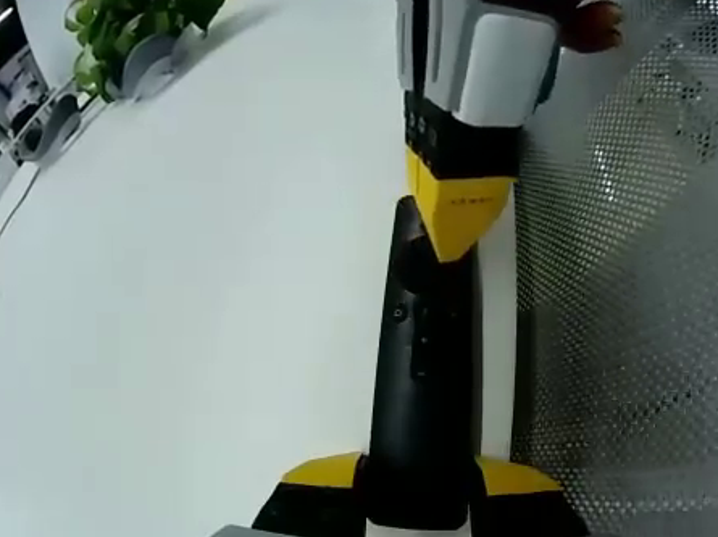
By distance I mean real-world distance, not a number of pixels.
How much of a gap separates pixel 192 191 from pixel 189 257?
63mm

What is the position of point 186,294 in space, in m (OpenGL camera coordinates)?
(-0.099, -0.013, -0.176)

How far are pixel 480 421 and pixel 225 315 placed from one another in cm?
12.9

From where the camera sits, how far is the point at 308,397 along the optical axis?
5.32 inches

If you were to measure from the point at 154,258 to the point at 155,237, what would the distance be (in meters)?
0.02

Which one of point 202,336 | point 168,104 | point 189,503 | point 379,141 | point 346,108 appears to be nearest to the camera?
point 189,503

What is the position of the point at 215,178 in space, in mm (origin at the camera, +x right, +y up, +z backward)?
(-106, 65, -226)

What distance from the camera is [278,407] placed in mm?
135

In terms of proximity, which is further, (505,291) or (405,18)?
(505,291)

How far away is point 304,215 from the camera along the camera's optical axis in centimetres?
18.9

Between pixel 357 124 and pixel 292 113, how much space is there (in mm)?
62

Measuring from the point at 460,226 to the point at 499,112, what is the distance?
43 mm

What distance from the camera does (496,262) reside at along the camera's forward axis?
0.501 ft

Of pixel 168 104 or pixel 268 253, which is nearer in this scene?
pixel 268 253

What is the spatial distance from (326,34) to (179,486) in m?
0.46

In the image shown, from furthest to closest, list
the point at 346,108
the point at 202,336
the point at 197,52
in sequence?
the point at 197,52
the point at 346,108
the point at 202,336

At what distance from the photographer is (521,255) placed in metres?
0.16

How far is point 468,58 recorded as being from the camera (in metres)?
0.06

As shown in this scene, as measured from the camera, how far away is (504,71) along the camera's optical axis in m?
0.06

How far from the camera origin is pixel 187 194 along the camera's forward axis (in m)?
0.22

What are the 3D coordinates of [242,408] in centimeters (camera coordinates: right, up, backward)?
(-5.4, -6.1, -13.7)

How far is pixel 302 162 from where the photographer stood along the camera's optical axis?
0.705ft

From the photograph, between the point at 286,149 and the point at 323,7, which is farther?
the point at 323,7
